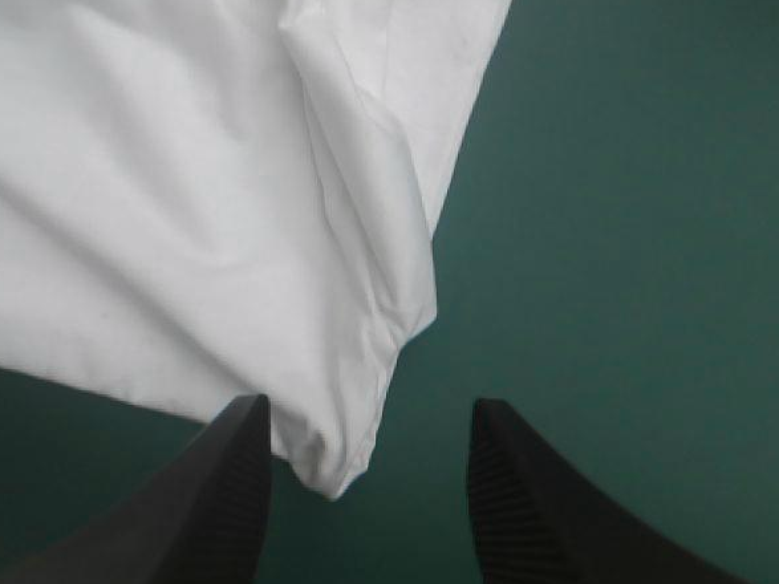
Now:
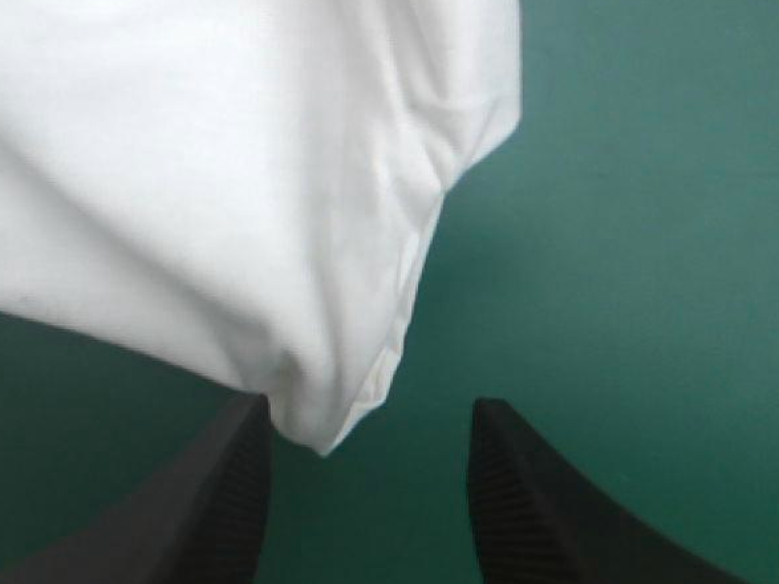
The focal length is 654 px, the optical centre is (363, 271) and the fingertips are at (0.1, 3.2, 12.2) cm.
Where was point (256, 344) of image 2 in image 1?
[296, 431]
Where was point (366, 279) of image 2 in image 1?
[356, 395]
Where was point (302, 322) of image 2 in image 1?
[324, 418]
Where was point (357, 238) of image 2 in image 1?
[353, 372]
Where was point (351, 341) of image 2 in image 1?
[350, 427]
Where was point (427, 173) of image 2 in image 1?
[389, 341]
